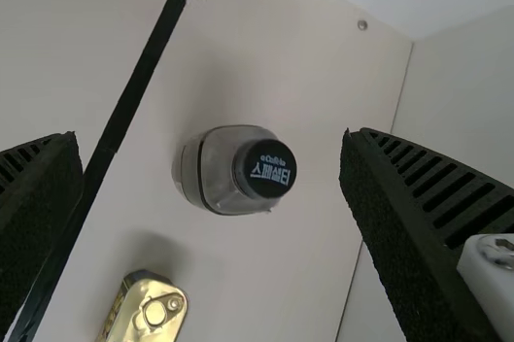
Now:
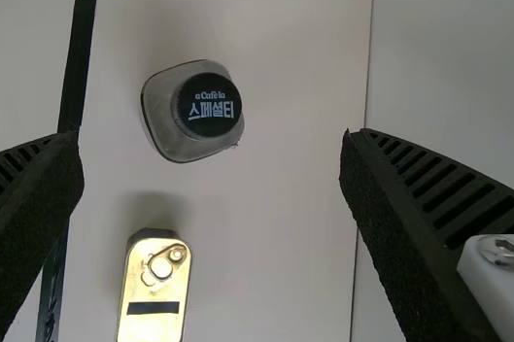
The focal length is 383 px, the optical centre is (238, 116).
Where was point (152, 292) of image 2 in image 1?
[139, 338]
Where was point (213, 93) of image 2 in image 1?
[275, 159]
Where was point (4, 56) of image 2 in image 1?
[70, 72]
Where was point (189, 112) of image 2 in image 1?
[253, 169]
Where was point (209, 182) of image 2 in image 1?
[215, 241]
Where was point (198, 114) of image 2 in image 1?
[259, 173]
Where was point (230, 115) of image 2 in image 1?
[285, 182]
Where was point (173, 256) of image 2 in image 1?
[169, 305]
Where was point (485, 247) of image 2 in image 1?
on the gripper
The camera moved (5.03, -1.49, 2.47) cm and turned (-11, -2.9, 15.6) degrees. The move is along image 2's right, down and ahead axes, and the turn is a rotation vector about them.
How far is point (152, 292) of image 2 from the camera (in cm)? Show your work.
Match in image 1: (139, 338)
Lens distortion: small
Corrected for the turn = (139, 338) rotated by (11, 2.9, -15.6) degrees = (215, 262)
Parallax in x = 215 − 152 = 63 px
Pixels from centre = 215 − 238 = -23 px
Depth = (focal length × move right − pixels from centre × move ahead) / parallax = (383 × 5.03 − (-23) × 2.47) / 63 = (1926.49 − (-56.81)) / 63 = 1983.3 / 63 = 31.5 cm
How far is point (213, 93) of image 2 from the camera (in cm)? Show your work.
Match in image 1: (275, 159)
Lens distortion: small
Corrected for the turn = (275, 159) rotated by (11, 2.9, -15.6) degrees = (295, 72)
Parallax in x = 295 − 213 = 82 px
Pixels from centre = 295 − 238 = 57 px
Depth = (focal length × move right − pixels from centre × move ahead) / parallax = (383 × 5.03 − 57 × 2.47) / 82 = (1926.49 − 140.79) / 82 = 1785.7 / 82 = 21.8 cm
